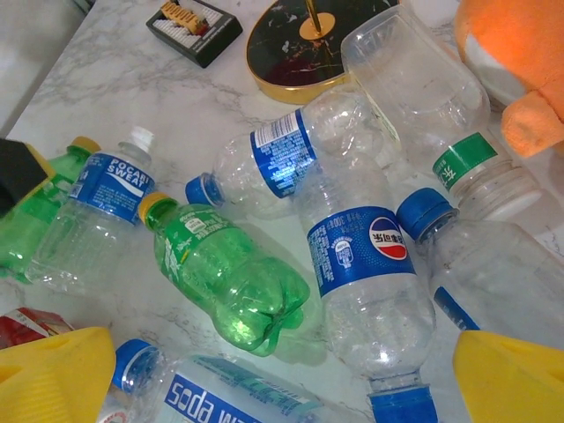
Query: Two claims: the green bottle at (251, 294) is to the left of the orange toy, or the green bottle at (251, 294) is to the right of the orange toy, from the camera's view. Which direction appears in the false claim: left or right?
Result: right
Query: If the green bottle at (251, 294) is handed over to where the orange toy sits, which way does it travel in the image, left or right?
Result: right
